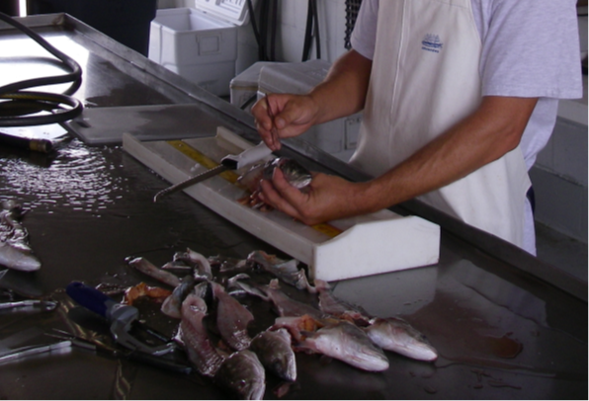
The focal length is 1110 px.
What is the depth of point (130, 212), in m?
1.66
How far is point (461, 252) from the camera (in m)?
1.54
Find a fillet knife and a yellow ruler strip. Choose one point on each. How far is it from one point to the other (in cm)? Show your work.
Fillet knife: pixel (220, 168), depth ≈ 173.1 cm
Yellow ruler strip: pixel (234, 176), depth ≈ 173.1 cm
Offset in the image plane ≈ 2.5 cm
Depth offset = 173.1 - 173.1 = 0.0 cm
Straight-line distance = sqrt(offset in the image plane^2 + depth offset^2) = sqrt(2.5^2 + 0.0^2) = 2.5 cm
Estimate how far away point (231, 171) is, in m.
1.75
